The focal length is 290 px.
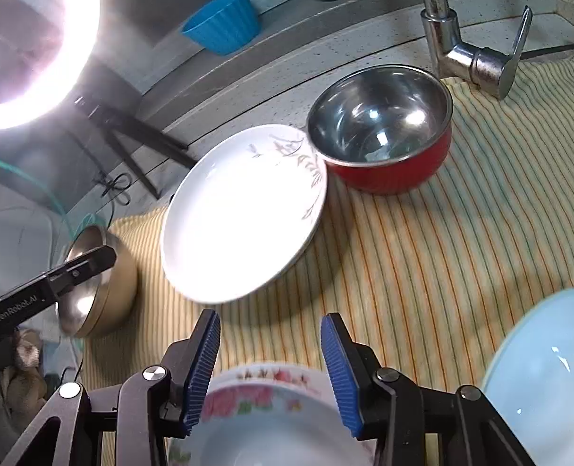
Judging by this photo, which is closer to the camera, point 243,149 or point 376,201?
point 376,201

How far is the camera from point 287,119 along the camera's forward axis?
36.1cm

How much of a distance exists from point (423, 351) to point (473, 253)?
73 mm

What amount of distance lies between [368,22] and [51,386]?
86.2cm

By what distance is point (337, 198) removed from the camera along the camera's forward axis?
0.24 metres

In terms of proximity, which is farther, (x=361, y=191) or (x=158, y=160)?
(x=158, y=160)

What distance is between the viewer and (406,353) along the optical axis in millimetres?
166

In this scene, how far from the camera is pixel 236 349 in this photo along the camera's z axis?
0.22 metres

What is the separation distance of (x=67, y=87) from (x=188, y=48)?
24.8 centimetres

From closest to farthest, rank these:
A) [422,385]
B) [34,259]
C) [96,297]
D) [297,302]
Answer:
[422,385], [297,302], [96,297], [34,259]

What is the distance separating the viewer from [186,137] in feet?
1.43

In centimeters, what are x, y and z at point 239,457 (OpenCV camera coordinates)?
(-3.4, 17.3, 17.5)

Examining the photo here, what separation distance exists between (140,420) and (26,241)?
685mm

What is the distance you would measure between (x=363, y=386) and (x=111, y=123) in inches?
14.80

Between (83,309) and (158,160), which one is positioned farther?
(158,160)

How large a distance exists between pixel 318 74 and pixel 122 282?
14.38 inches

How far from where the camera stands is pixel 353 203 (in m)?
0.23

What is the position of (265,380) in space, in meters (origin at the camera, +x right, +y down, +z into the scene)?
(-0.012, 0.091, 0.164)

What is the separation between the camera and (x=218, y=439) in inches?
6.99

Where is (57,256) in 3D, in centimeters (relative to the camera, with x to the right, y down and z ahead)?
(-53.0, 4.9, 52.5)

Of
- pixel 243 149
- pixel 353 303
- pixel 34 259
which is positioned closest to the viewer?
pixel 353 303

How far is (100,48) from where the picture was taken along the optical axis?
1.181 feet

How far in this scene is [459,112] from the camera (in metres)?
0.21
